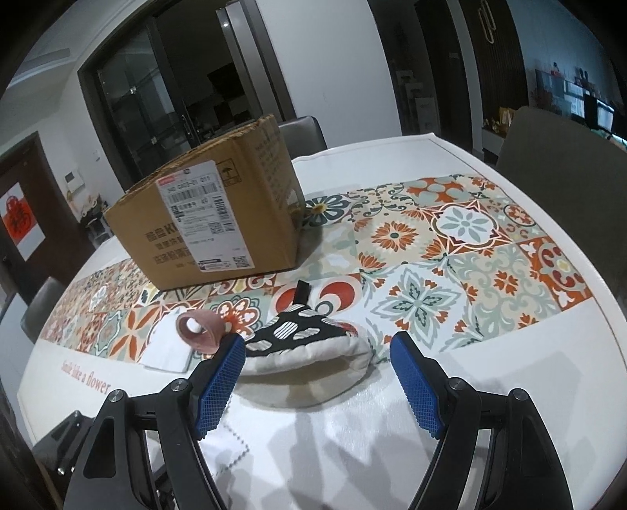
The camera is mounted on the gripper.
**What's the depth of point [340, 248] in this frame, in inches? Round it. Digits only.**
11

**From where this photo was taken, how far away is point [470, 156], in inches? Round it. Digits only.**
15

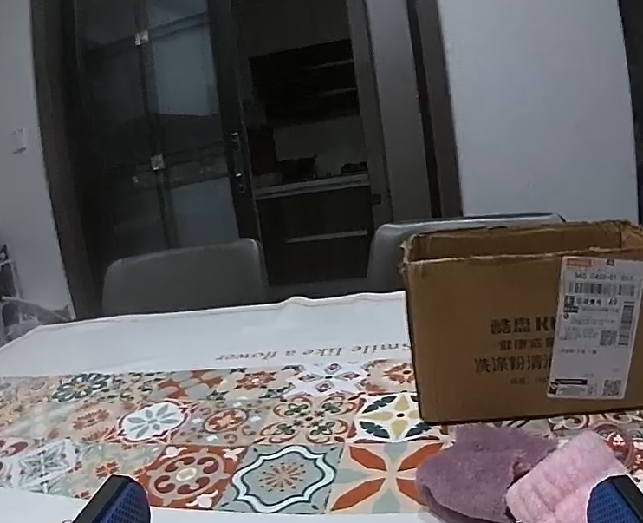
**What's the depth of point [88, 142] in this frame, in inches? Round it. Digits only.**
80

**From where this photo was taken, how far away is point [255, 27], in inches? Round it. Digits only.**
145

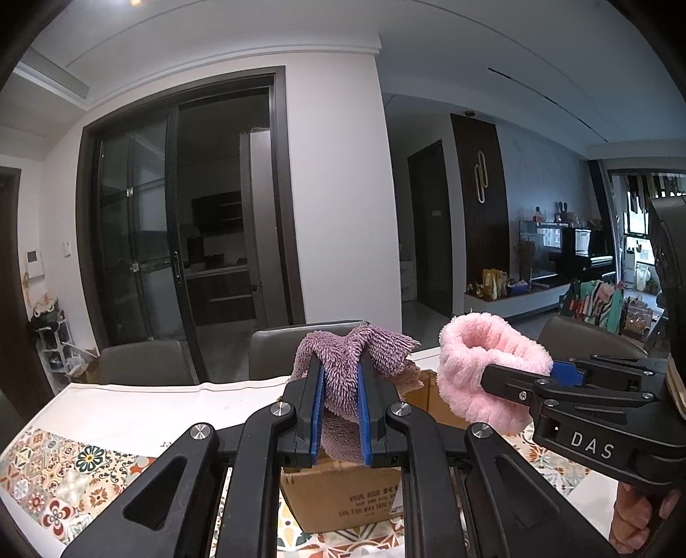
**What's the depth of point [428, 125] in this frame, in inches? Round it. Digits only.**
100

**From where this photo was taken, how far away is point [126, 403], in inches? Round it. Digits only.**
20

